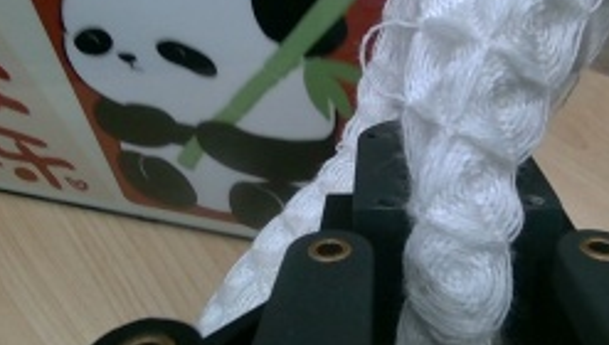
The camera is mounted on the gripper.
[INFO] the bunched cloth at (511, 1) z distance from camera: 6.6 centimeters
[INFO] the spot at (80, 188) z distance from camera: 30.9 centimeters
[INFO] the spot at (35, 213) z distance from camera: 33.5 centimeters
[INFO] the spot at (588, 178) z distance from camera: 25.8 centimeters
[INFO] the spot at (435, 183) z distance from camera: 7.5 centimeters
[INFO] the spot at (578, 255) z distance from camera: 6.8 centimeters
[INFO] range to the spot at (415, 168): 7.8 centimeters
